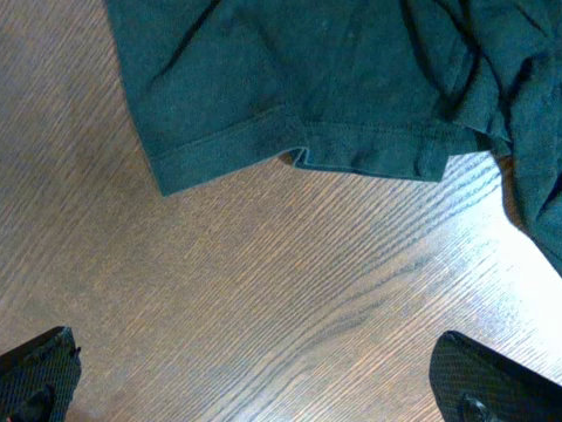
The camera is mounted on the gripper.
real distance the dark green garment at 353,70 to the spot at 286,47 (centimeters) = 3.7
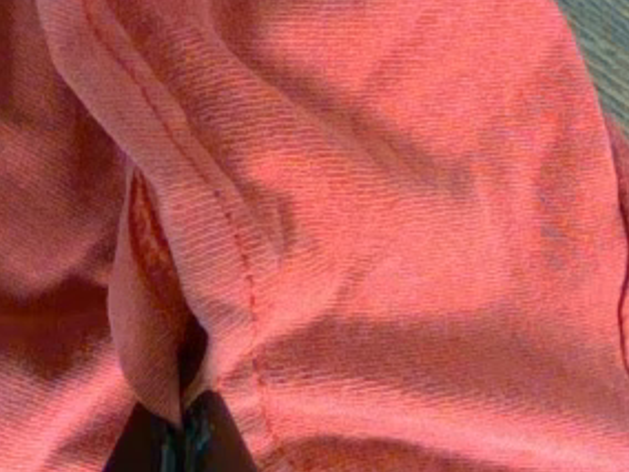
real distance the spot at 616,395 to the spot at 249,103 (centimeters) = 12.2
